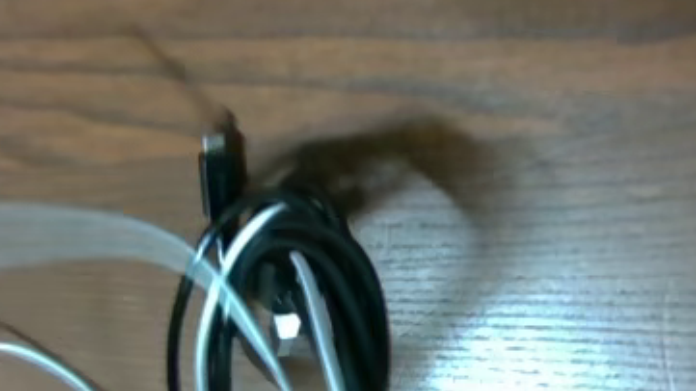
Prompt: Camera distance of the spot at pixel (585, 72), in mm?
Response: Estimated at 161 mm.

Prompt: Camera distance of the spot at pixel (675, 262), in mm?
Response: Estimated at 162 mm.

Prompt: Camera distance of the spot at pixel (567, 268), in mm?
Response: Estimated at 173 mm.

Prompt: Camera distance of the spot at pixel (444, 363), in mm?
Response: Estimated at 195 mm.

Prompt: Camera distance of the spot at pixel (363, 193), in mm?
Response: Estimated at 192 mm.

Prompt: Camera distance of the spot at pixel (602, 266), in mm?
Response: Estimated at 169 mm.

